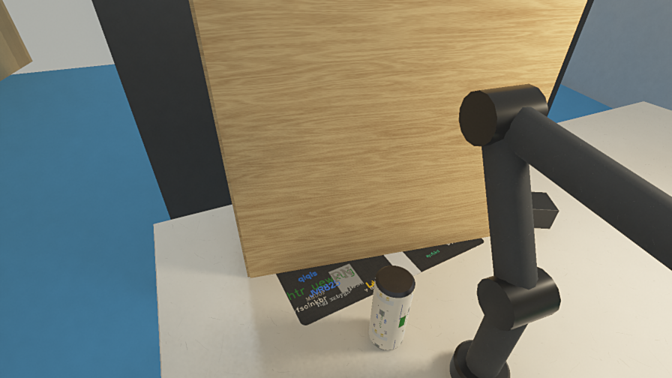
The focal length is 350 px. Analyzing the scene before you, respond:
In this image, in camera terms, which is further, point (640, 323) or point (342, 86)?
point (640, 323)

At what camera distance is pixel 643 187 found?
10.40 inches

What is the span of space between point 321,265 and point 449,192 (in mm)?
268

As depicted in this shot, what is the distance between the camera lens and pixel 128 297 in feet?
4.950

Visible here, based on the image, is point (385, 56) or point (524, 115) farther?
point (385, 56)

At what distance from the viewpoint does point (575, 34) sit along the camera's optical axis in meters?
1.466

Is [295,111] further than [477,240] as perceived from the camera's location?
No

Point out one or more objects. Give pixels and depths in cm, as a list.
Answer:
- can (391, 306): 44.8 cm

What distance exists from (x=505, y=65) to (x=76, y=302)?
181.0 cm

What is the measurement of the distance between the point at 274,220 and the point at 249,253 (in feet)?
0.262

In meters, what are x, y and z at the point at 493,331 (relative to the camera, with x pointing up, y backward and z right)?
(-0.163, -0.396, 0.181)

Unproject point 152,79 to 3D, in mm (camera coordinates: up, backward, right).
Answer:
(282, -891, -474)

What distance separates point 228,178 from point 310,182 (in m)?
0.121

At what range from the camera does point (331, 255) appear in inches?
24.98

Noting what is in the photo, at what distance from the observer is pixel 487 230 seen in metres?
0.701

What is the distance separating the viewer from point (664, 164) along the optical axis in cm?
95.0

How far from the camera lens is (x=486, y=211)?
665 millimetres

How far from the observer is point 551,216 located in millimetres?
713
